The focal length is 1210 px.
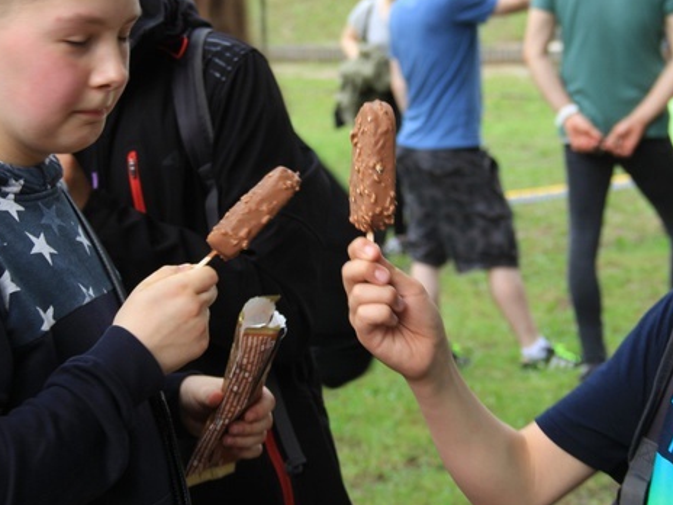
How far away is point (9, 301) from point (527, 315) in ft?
14.9

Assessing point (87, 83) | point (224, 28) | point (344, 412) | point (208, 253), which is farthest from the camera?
point (344, 412)

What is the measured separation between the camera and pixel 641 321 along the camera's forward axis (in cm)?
200

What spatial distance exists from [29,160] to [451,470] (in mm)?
838

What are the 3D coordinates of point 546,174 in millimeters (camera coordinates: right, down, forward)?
(1916, -710, 11010)

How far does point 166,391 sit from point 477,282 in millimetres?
5735

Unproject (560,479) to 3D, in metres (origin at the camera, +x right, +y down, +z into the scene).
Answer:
(0.38, 0.38, 2.05)

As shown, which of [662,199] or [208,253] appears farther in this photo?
[662,199]

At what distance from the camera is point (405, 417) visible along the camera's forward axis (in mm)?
5326

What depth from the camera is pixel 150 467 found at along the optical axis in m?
1.78

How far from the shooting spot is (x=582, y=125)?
546 centimetres

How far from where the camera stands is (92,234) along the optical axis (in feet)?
6.29

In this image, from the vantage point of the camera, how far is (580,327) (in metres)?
5.71

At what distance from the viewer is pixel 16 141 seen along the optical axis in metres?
1.72

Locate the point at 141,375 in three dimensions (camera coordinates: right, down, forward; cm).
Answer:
(-27, 17, 165)

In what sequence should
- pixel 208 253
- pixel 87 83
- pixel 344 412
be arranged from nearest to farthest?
pixel 87 83
pixel 208 253
pixel 344 412

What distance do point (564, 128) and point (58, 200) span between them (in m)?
4.00

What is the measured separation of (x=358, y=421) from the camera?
5256mm

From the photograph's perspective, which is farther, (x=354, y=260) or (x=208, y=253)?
(x=208, y=253)

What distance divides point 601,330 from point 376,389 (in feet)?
3.60

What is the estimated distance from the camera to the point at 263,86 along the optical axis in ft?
7.51

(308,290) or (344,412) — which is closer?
(308,290)

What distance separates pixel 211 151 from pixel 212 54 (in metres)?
0.19
